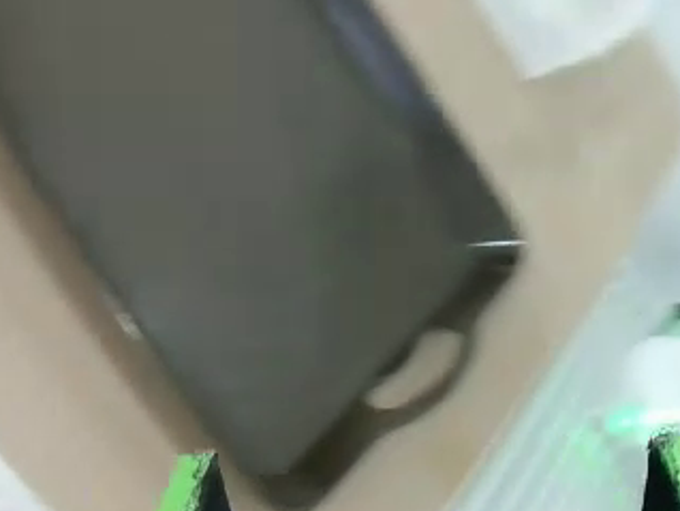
point (531, 229) vs point (274, 317) closest = Point (274, 317).
Euclidean distance point (345, 246) to point (56, 93) = 20.0 cm.
point (56, 93) distance to camera = 39.8 cm.
nearer to lens (point (524, 362) / point (345, 246)) = Point (345, 246).
point (236, 105) depth value = 46.8 cm.
point (242, 86) z distance from camera = 47.6 cm.
straight-line distance point (524, 362) to point (236, 105) = 28.1 cm.
dist point (274, 317) to point (531, 229) = 26.2 cm.
